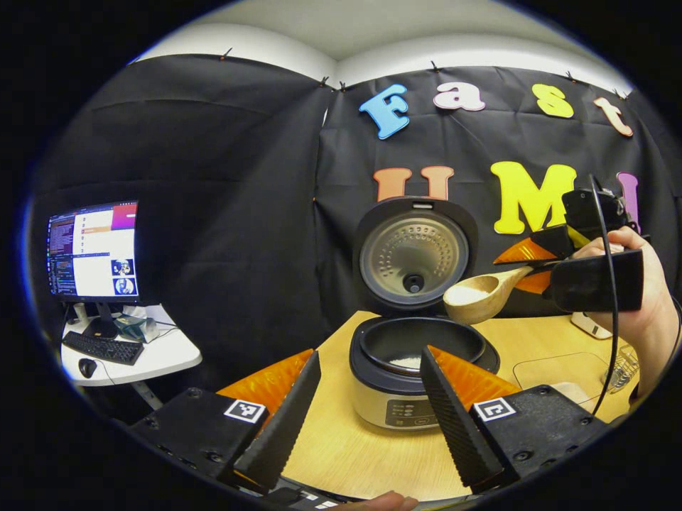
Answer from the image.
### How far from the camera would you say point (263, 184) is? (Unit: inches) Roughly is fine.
32 inches

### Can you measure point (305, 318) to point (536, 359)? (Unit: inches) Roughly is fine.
35 inches

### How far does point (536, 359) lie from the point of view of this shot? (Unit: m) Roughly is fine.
0.32 metres

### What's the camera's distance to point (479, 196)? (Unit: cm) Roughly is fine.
63 centimetres

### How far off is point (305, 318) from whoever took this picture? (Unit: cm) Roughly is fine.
96 centimetres

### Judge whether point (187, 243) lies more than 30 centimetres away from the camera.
Yes

